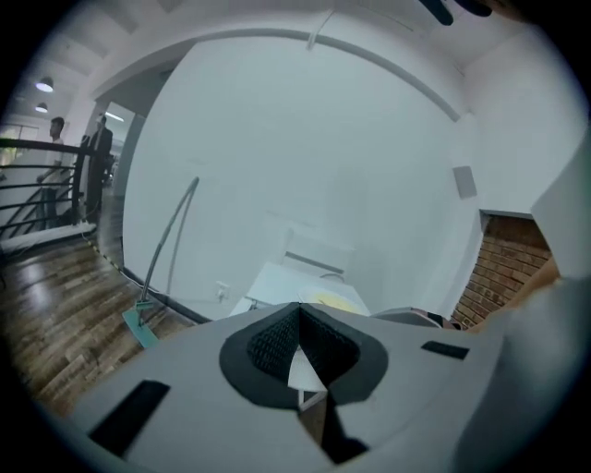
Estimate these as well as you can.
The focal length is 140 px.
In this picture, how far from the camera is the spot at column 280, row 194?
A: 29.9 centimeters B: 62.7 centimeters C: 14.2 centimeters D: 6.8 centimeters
B
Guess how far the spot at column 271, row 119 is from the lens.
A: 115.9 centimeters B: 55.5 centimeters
B
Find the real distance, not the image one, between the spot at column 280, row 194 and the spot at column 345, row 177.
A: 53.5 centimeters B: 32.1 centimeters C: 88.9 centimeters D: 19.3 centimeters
B
